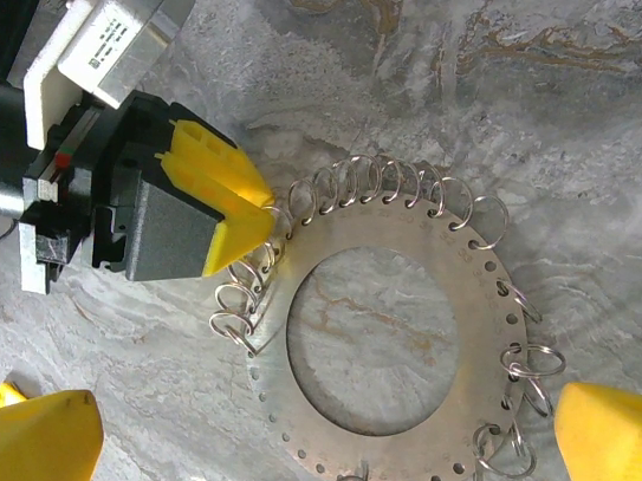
> From where this photo was taken, how far away is the printed label near column 110, row 39?
1. 30 cm
2. 14 cm
3. 7 cm
2.
> Who's farther from the camera here, the point at column 109, row 167 or the point at column 322, row 179?
1. the point at column 322, row 179
2. the point at column 109, row 167
1.
> What's the 3D distance the point at column 575, row 75 to the point at column 370, row 275?
1. 85 cm
2. 12 cm
3. 23 cm
4. 44 cm
2.
> please estimate depth for the point at column 575, row 75
1. 36 cm
2. 19 cm
2.
> closest to cam between the point at column 533, row 442 and the point at column 370, row 275?
1. the point at column 370, row 275
2. the point at column 533, row 442
2.
> If I'm looking through this camera, how far away is the point at column 459, row 356?
1. 20 cm
2. 12 cm
1.
> What distance separates the point at column 533, row 442 from the printed label near column 110, row 39?
1. 21 cm
2. 11 cm
1.
